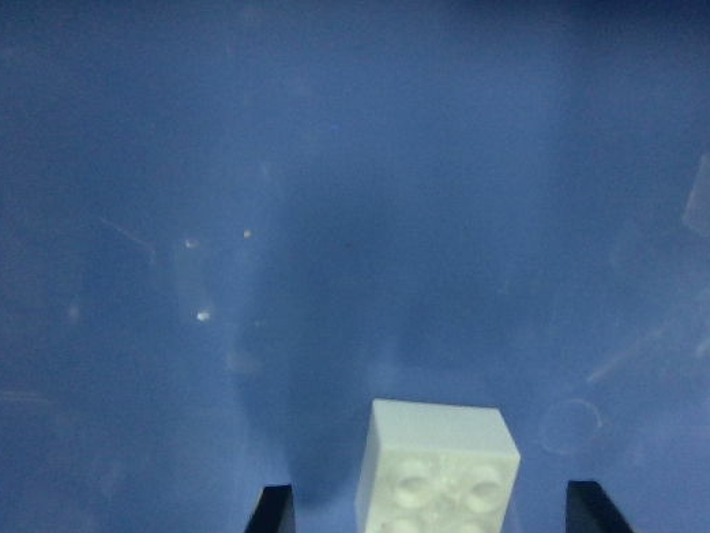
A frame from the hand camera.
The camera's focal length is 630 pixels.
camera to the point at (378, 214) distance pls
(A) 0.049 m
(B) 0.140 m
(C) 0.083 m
B
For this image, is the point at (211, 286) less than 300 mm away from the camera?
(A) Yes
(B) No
A
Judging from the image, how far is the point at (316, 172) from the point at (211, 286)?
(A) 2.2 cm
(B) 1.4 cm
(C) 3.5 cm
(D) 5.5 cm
C
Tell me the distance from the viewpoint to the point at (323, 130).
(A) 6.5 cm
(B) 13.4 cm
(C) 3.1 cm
B
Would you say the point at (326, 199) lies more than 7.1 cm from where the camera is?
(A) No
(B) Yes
B
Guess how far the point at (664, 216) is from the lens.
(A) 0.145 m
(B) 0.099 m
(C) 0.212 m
A
